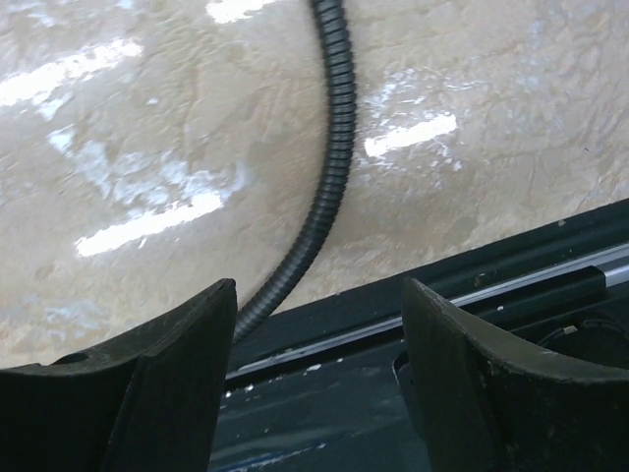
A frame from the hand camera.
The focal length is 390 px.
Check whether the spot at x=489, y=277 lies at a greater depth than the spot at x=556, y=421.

yes

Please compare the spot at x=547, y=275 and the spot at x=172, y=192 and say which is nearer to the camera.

the spot at x=172, y=192

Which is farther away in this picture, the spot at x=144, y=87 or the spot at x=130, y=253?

the spot at x=130, y=253

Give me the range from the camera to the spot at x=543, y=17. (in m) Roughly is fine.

about 0.17 m

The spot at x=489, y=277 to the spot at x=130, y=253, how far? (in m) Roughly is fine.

about 0.20 m

